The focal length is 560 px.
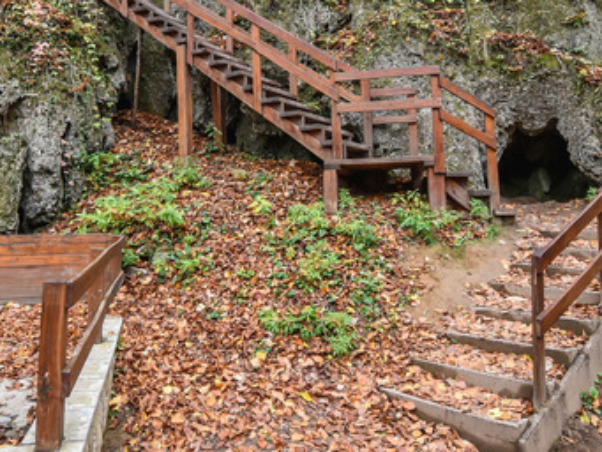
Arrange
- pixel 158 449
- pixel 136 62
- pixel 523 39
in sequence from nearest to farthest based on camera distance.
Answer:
1. pixel 158 449
2. pixel 523 39
3. pixel 136 62

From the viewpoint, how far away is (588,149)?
27.3ft

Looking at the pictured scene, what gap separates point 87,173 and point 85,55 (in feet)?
6.31

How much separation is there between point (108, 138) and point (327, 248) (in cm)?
416

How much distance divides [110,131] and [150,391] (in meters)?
4.99

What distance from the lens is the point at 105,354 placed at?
174 inches

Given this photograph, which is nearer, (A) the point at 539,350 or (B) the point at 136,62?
(A) the point at 539,350

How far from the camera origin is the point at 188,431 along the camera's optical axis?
415 centimetres

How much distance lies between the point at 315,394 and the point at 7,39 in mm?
6586

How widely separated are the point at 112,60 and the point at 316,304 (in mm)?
5900

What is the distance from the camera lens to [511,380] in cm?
442

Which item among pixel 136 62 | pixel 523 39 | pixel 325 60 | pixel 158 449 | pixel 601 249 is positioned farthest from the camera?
pixel 136 62

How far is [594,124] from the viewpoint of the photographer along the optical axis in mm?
8330

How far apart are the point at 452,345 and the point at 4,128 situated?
6.36 meters

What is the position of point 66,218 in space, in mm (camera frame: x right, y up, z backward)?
(-3095, 126, -7236)

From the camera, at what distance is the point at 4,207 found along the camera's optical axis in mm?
6712

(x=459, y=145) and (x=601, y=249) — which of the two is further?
(x=459, y=145)

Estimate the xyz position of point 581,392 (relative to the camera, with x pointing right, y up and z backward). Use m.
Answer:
(2.08, -1.21, -4.48)

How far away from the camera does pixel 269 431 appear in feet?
13.8

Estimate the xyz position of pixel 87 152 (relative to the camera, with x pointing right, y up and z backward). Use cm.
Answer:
(-310, 108, -789)

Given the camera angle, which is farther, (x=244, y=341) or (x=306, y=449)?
(x=244, y=341)

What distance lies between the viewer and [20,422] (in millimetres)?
3328

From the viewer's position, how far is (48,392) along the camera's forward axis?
283 cm
